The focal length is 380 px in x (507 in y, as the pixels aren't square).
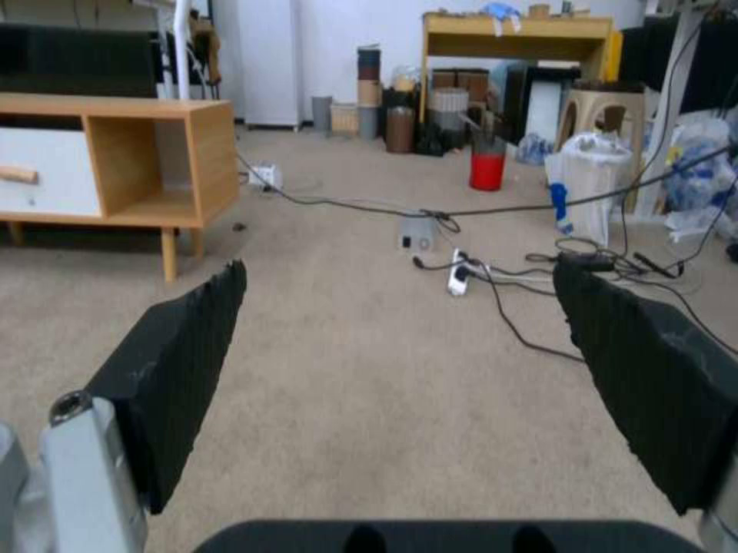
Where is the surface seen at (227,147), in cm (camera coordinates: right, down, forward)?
(-47.4, -32.2, 125.5)

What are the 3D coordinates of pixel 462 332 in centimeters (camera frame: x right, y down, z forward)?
(24.5, 11.3, 98.6)

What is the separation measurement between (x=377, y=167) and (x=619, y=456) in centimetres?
211.5

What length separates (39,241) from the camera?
4.613ft

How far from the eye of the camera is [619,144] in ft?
4.900

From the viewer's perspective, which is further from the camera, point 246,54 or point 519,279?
point 246,54

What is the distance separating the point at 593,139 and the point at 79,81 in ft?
6.447

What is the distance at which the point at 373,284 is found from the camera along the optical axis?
3.936ft

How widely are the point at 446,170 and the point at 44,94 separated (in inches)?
81.18

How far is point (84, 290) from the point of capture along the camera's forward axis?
1.122m

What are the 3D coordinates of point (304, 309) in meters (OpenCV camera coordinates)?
(-0.186, 0.071, 1.072)

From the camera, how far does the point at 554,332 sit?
3.261ft

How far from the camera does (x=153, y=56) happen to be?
4.209ft

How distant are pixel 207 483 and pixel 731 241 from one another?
6.750ft

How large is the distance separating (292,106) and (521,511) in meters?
3.814

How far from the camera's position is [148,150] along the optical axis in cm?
128.8

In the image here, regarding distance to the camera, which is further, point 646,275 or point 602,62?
point 602,62

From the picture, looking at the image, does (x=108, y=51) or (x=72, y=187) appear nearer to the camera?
(x=72, y=187)

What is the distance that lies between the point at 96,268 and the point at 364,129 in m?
2.666

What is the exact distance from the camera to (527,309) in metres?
1.085

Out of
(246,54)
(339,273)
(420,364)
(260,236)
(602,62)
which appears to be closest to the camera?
(420,364)

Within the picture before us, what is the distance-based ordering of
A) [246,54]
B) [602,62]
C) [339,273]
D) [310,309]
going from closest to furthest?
[310,309], [339,273], [602,62], [246,54]

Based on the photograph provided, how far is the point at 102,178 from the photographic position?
1.090m
